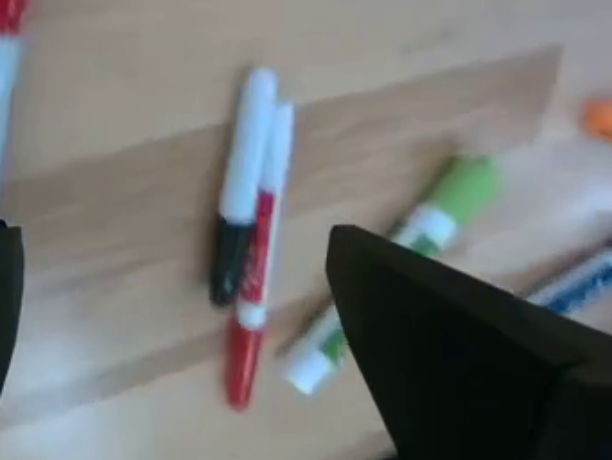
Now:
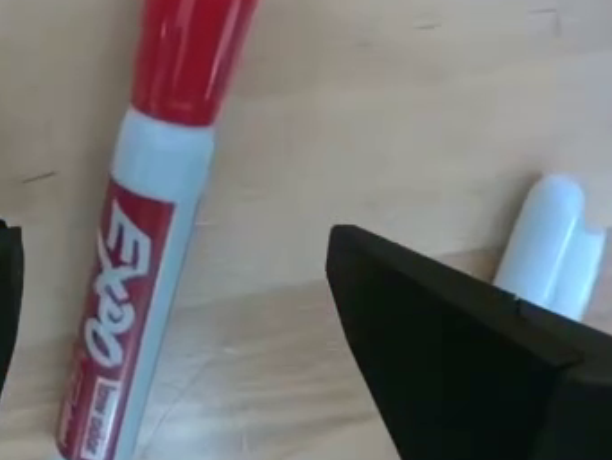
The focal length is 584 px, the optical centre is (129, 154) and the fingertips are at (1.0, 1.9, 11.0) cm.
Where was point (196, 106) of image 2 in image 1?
[3, 22]
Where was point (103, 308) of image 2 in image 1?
out of view
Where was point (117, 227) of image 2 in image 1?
out of view
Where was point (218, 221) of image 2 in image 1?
[30, 112]
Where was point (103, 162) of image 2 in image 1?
out of view
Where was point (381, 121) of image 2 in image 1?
[137, 32]
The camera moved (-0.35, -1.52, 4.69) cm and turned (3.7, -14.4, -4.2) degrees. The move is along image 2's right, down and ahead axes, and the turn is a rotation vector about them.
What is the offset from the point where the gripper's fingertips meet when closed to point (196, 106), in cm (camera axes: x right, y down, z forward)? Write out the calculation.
Same point in image 1: (3, 22)
Lens distortion: small
Corrected for the turn = (3, 22) rotated by (-3.7, 14.4, 4.2) degrees = (161, 60)
Parallax in y = 60 − 106 = -46 px
Pixels from centre = 60 − 154 = -94 px
Depth = (focal length × move down − pixels from centre × move ahead) / parallax = (584 × (-1.52) − (-94) × 4.69) / (-46) = (-887.68 − (-440.86)) / (-46) = -446.82 / (-46) = 9.7 cm
Right of the camera = (x − centre x) × depth / focal length = (196 − 129) × 9.7 / 584 = 1.1 cm
Down from the camera = (y − centre y) × depth / focal length = (106 − 154) × 9.7 / 584 = -0.8 cm
From the fingertips = (right, down, depth) − fingertips = (1.1, -0.8, 9.7) − (1.0, 1.9, 11.0) = (0.1, -2.7, -1.3) cm
If I closed now, would that point be between the fingertips? no
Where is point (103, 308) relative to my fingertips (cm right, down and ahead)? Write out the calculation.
Same point in image 1: out of view, so can't triangulate
Estimated depth ≈ 10.9 cm
Right of the camera = (x − centre x) × depth / focal length = (103 − 129) × 10.9 / 584 = -0.5 cm
Down from the camera = (y − centre y) × depth / focal length = (308 − 154) × 10.9 / 584 = 2.9 cm
From the fingertips = (right, down, depth) − fingertips = (-0.5, 2.9, 10.9) − (1.0, 1.9, 11.0) = (-1.5, 1.0, -0.1) cm
If I closed now, would that point be between the fingertips? yes
